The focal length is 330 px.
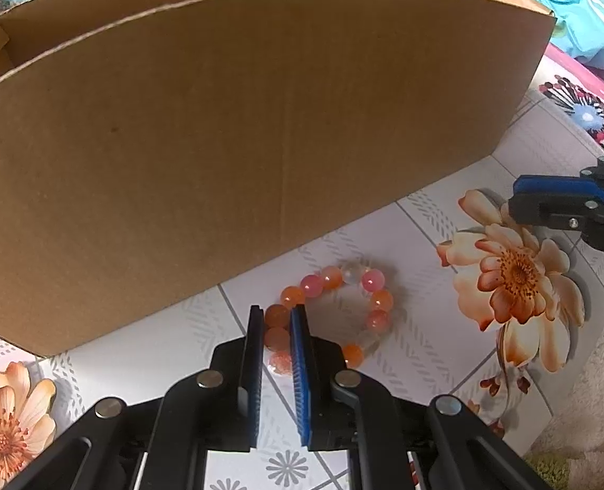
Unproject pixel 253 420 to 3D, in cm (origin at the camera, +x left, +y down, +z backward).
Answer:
(1.1, 4.4, -7.2)

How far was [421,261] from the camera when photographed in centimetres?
14.8

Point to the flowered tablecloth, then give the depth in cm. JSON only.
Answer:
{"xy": [519, 269], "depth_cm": 14.8}

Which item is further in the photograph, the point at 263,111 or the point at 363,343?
the point at 363,343

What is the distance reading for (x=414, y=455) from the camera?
6.4cm

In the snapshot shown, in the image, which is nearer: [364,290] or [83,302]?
[83,302]

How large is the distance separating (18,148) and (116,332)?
9.9 centimetres

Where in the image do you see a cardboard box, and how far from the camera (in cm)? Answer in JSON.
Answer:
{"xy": [192, 159], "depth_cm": 7.3}

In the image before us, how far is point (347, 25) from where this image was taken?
0.06m

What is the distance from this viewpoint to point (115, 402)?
2.50 inches

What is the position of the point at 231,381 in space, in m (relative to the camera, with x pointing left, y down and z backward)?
(0.018, 0.036, -0.080)

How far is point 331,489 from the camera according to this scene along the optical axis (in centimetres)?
9.5

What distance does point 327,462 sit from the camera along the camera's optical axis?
100 mm

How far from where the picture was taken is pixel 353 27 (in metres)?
0.06

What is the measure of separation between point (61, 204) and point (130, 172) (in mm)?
19

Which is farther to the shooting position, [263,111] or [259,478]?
[259,478]

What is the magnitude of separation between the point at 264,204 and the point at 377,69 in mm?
56

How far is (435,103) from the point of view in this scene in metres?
0.11
